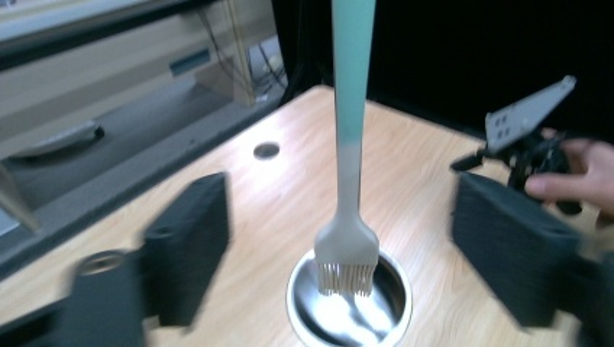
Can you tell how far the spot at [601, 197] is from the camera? About 30.2 cm from the camera.
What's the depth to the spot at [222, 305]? Around 37.7 cm.
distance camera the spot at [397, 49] 95.0 cm.
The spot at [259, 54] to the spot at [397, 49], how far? 153.5 cm
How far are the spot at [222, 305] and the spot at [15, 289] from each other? About 28.5 cm.
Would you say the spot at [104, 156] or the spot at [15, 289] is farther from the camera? Looks like the spot at [104, 156].
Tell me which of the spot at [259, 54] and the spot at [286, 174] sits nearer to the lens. The spot at [286, 174], by the look of it.
